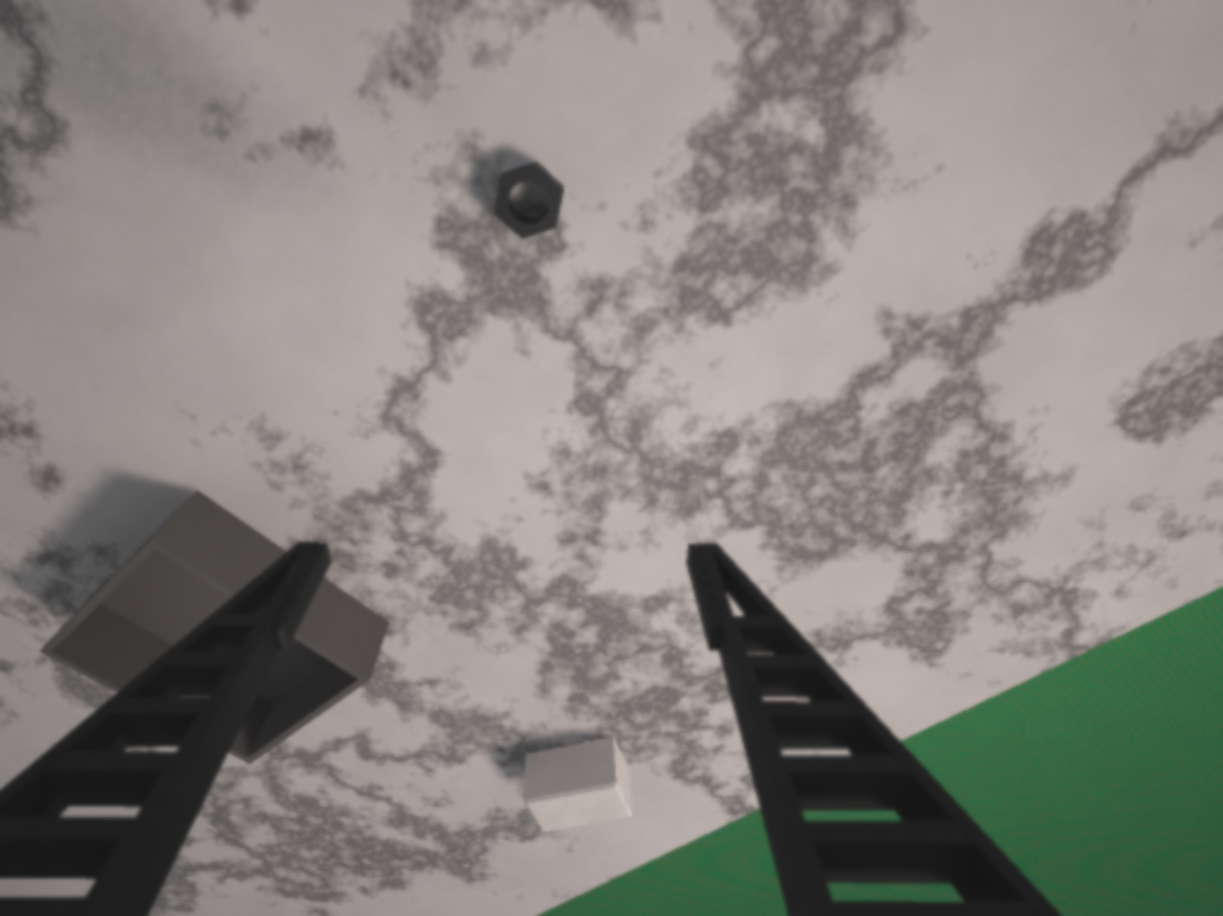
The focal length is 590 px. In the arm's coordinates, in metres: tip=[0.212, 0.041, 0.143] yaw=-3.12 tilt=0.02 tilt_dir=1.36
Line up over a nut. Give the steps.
Nut: at (523, 221)
Where the gripper would land: (537, 324)
Gap right in the image ≈ -0.003 m
Gap up in the image ≈ 0.036 m
Image right, in the arm's axes = (cos(yaw), sin(yaw)) = (cos(-3.12), sin(-3.12)) = (-1.000, -0.022)
Image up, in the arm's axes = (-sin(yaw), cos(yaw)) = (0.022, -1.000)
Move = gap right × image right + gap up × image up = -0.003 × (-1.000, -0.022) + 0.036 × (0.022, -1.000) = (0.004, -0.036) m
Goal = tip + move = (0.212, 0.041) + (0.004, -0.036) = (0.216, 0.005) m
Distance to move = √(0.004² + (-0.036)²) = 0.036 m
Already lined up (within 0.02 m)? 0.036 ≥ 0.02, so no
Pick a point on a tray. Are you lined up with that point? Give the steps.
Tray: at (184, 602)
Where the gripper would land: (537, 324)
Gap right in the image ≈ -0.159 m
Gap up in the image ≈ -0.131 m
Image right, in the arm's axes = (cos(yaw), sin(yaw)) = (cos(-3.12), sin(-3.12)) = (-1.000, -0.022)
Image up, in the arm's axes = (-sin(yaw), cos(yaw)) = (0.022, -1.000)
Move = gap right × image right + gap up × image up = -0.159 × (-1.000, -0.022) + (-0.131) × (0.022, -1.000) = (0.156, 0.134) m
Goal = tip + move = (0.212, 0.041) + (0.156, 0.134) = (0.368, 0.175) m
Distance to move = √(0.156² + 0.134²) = 0.206 m
Lined up (within 0.02 m)? 0.206 ≥ 0.02, so no
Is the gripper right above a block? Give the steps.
Block: at (577, 785)
Where the gripper would land: (537, 324)
Gap right in the image ≈ 0.016 m
Gap up in the image ≈ -0.231 m
Image right, in the arm's axes = (cos(yaw), sin(yaw)) = (cos(-3.12), sin(-3.12)) = (-1.000, -0.022)
Image up, in the arm's axes = (-sin(yaw), cos(yaw)) = (0.022, -1.000)
Move = gap right × image right + gap up × image up = 0.016 × (-1.000, -0.022) + (-0.231) × (0.022, -1.000) = (-0.021, 0.231) m
Goal = tip + move = (0.212, 0.041) + (-0.021, 0.231) = (0.191, 0.272) m
Distance to move = √((-0.021)² + 0.231²) = 0.232 m
Lined up (within 0.02 m)? 0.232 ≥ 0.02, so no
